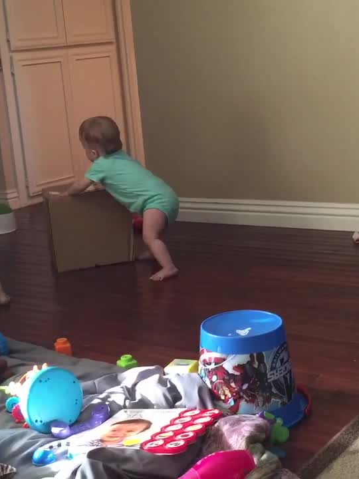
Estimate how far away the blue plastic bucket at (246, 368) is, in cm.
191.5
